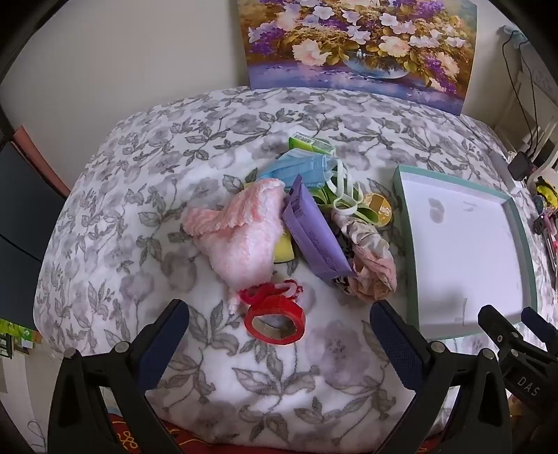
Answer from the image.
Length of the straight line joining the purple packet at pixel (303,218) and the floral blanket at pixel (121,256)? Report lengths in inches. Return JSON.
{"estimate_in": 11.3}
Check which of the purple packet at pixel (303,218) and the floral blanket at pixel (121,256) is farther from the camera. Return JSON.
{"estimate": "floral blanket"}
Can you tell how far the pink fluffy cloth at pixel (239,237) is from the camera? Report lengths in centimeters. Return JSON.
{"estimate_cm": 19.2}
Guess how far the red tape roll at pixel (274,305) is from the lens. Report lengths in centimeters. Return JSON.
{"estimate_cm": 18.8}
